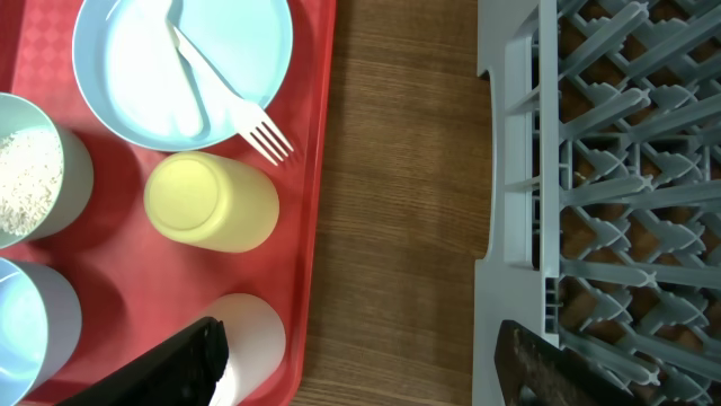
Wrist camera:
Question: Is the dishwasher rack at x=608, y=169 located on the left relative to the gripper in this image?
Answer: No.

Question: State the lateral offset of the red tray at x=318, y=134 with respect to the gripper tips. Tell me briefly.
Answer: It comes to 3.4 cm left.

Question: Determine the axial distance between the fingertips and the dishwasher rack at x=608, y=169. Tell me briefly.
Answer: Around 18.4 cm forward.

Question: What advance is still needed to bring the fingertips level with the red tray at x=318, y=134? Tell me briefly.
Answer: About 22.7 cm, forward only.

